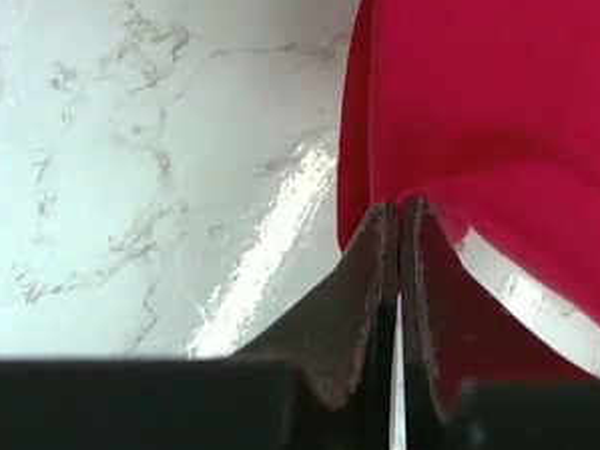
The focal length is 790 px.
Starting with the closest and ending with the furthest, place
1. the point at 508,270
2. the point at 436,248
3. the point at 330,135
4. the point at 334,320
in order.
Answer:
the point at 334,320 → the point at 436,248 → the point at 330,135 → the point at 508,270

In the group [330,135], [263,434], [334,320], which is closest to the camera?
[263,434]

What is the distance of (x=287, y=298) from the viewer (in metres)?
0.242

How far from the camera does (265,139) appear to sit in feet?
0.738

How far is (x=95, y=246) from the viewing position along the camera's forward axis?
22.4 cm

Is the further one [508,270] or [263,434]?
[508,270]

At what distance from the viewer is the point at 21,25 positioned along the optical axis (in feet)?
0.662

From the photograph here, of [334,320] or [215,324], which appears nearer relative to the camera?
[334,320]

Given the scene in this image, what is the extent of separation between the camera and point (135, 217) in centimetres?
22.4

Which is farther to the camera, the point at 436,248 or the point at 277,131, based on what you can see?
the point at 277,131

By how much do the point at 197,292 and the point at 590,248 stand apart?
12.5cm

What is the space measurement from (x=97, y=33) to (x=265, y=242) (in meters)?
0.074

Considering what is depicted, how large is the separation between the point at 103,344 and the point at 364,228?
4.91 inches

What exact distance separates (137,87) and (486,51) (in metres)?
0.098

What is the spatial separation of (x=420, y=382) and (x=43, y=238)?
0.165m

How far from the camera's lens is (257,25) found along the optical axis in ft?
0.703

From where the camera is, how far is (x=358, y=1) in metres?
0.218

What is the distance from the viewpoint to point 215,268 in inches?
9.22

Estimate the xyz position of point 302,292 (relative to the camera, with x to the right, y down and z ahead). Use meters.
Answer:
(0.001, 0.020, 0.243)

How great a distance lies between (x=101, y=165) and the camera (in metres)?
0.218

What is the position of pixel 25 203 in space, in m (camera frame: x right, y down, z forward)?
(-0.071, -0.006, 0.217)

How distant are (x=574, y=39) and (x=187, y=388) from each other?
0.730 ft

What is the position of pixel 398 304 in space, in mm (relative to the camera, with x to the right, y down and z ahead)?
(13, 10, 102)
